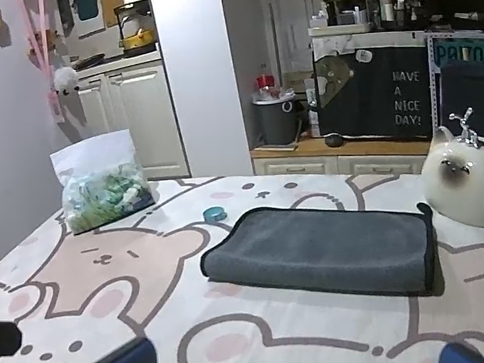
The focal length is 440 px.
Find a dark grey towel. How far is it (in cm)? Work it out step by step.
Position in the image: (340, 251)
Edges: (212, 249), (435, 249)
Size in pixels = 435 - 212 = 223 px
Real size ≈ 30.3 cm
Distance = focal length × real size / size in pixels = 440 × 30.3 / 223 = 59.8 cm
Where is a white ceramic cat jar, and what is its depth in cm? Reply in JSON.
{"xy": [474, 180], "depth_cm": 58.1}
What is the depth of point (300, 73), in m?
2.63
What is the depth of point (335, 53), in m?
2.16
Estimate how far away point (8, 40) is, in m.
0.96
